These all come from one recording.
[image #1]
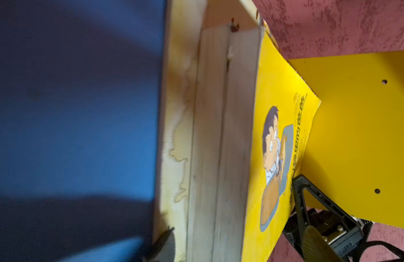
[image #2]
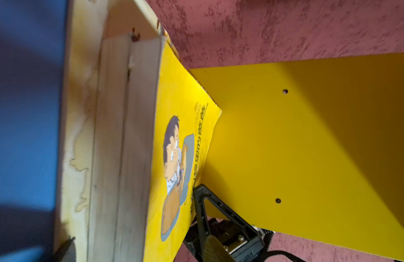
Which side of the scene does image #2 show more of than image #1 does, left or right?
right

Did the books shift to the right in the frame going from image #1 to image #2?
no

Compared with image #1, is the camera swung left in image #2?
no

